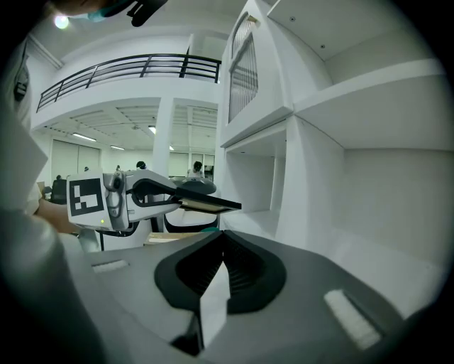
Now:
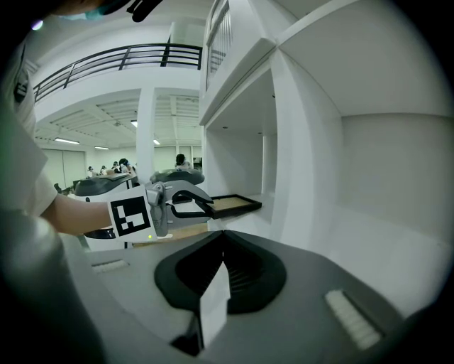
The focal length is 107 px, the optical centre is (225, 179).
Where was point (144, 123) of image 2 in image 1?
[162, 130]
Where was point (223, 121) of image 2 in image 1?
[241, 148]
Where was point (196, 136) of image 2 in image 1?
[209, 145]
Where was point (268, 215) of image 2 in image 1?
[273, 230]
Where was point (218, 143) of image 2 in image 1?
[235, 164]
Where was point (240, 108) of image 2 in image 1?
[257, 144]
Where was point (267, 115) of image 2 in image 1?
[279, 149]
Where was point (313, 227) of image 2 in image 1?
[306, 242]
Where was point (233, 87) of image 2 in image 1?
[254, 131]
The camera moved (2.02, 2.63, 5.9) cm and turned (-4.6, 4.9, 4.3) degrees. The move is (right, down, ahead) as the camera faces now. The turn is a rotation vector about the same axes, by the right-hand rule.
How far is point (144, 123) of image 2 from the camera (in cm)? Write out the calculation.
Same point in image 1: (162, 130)
Lens distortion: too large to triangulate
Depth ≈ 124.4 cm
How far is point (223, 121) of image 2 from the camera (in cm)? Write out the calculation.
Same point in image 1: (241, 148)
Lens distortion: too large to triangulate
Depth ≈ 24.3 cm
